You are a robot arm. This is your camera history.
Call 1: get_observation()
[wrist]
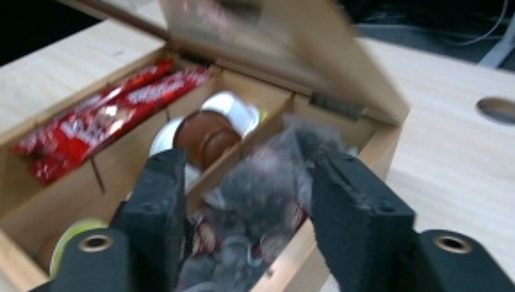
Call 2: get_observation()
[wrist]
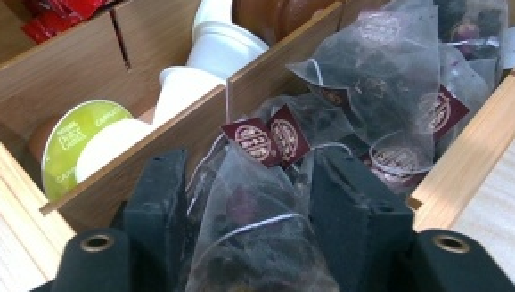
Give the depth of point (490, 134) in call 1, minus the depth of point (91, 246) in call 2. 32.6 cm
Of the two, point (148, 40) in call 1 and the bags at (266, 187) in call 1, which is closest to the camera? The bags at (266, 187) in call 1
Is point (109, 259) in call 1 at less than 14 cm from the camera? Yes
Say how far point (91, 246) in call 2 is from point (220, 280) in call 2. 5.2 cm
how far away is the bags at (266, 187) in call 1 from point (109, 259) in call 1 17.2 cm
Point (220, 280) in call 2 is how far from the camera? 10.8 cm
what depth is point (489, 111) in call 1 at 42.1 cm
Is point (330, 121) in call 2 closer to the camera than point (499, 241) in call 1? Yes
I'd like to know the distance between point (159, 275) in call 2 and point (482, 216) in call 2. 17.6 cm
